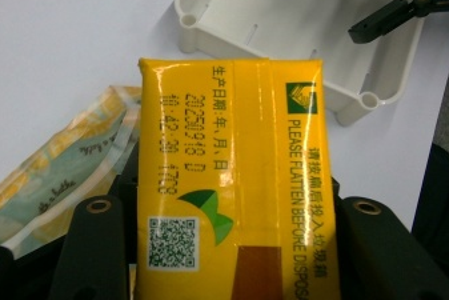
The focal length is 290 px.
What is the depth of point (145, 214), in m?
0.069
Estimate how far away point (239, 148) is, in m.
0.070
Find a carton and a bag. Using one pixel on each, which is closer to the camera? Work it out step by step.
Carton: pixel (232, 166), depth ≈ 7.0 cm
Bag: pixel (36, 176), depth ≈ 17.0 cm
Compare the depths: 7.0 < 17.0
Answer: carton
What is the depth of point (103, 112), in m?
0.237
